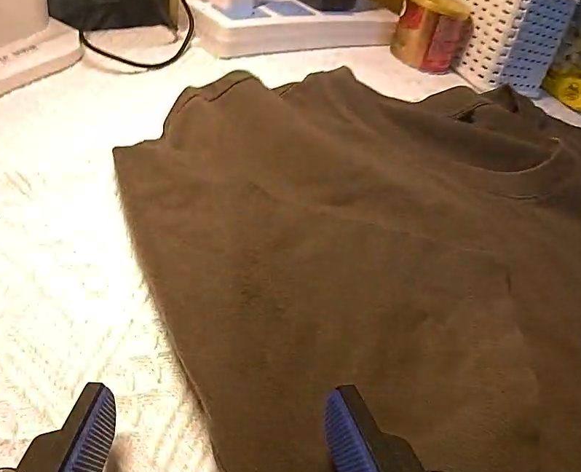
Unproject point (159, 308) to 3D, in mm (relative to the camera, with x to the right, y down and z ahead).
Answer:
(-44, 24, 143)

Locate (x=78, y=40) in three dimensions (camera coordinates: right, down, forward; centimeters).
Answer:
(-13.7, -13.7, 25.8)

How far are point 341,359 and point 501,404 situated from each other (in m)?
0.063

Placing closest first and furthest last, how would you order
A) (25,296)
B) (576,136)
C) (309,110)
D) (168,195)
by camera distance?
(25,296) < (168,195) < (309,110) < (576,136)

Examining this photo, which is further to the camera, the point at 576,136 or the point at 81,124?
the point at 576,136

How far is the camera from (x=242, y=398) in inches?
5.01

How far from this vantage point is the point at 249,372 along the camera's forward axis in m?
0.134

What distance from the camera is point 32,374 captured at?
0.122 m

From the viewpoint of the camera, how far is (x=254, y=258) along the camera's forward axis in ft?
0.542

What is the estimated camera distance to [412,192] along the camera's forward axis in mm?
223

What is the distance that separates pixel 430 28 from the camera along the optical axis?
328 millimetres

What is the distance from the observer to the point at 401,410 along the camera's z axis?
5.66 inches

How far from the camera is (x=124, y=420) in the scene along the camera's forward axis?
0.122 metres

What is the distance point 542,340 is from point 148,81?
0.853ft

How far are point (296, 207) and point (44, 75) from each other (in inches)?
7.21

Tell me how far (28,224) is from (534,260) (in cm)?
24.7

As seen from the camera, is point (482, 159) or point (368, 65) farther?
point (368, 65)

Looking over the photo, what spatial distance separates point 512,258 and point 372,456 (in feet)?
0.541

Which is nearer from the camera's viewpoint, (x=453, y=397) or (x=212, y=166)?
(x=453, y=397)

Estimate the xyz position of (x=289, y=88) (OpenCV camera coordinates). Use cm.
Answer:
(0.1, -9.1, 26.6)

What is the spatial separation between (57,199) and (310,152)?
0.121m

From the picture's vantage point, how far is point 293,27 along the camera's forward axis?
12.01 inches

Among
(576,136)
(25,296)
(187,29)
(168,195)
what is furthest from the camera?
(576,136)
